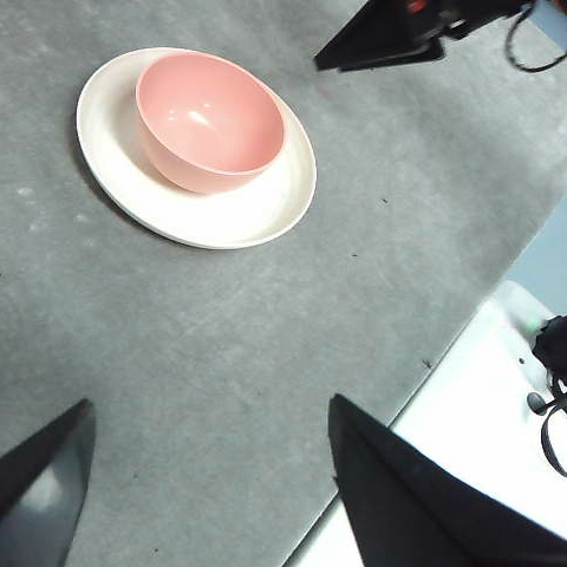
three-part end effector move to the bowl near (212,124)	3 millimeters to the left, then 38 millimeters up, then 383 millimeters forward
fingertip plane to the white plate near (243,217)	324 millimeters
required lateral move for the white plate near (243,217)	right
